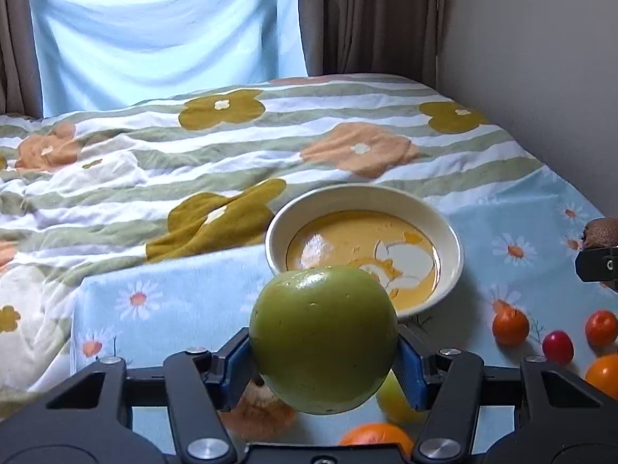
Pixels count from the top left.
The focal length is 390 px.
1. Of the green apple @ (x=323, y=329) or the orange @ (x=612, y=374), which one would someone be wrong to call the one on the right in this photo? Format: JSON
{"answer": "the green apple"}
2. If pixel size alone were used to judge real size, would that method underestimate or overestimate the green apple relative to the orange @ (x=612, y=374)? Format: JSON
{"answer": "overestimate"}
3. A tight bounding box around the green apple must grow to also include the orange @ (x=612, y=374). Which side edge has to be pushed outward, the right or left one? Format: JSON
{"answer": "right"}
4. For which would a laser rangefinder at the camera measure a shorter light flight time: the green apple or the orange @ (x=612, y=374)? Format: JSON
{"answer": "the green apple"}
